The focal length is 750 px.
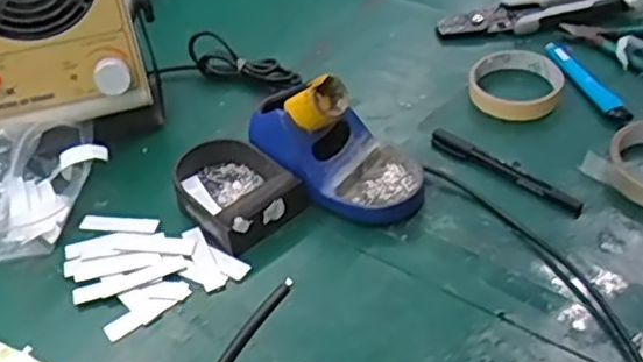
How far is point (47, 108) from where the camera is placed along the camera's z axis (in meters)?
0.605

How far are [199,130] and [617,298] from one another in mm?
371

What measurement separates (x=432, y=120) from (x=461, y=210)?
0.107 meters

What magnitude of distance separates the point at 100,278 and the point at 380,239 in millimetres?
211

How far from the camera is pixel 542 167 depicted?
1.969 ft

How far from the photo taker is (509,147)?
625 mm

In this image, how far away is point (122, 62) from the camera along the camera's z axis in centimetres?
60.6

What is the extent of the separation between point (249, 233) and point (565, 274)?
0.755 feet

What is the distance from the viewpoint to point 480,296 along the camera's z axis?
527 mm

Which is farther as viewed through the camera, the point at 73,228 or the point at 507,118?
the point at 507,118

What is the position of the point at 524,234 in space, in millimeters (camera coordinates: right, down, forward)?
(150, 40, 558)

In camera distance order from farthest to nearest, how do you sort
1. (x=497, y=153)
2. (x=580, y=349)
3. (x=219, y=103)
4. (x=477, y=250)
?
1. (x=219, y=103)
2. (x=497, y=153)
3. (x=477, y=250)
4. (x=580, y=349)

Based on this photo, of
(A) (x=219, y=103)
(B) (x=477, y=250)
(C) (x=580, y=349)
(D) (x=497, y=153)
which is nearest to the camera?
(C) (x=580, y=349)

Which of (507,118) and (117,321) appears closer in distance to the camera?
(117,321)

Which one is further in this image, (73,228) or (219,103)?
(219,103)

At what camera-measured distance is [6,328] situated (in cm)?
53.0

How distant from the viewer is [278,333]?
51.7cm

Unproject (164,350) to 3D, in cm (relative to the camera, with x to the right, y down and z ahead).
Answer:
(-10.8, 11.7, 51.6)

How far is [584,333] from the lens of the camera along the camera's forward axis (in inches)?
19.64

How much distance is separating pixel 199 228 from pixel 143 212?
2.29 inches

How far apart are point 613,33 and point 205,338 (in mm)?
483

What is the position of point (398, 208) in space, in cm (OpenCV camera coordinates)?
(5.9, 2.1, 57.6)

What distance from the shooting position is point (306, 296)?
1.763ft
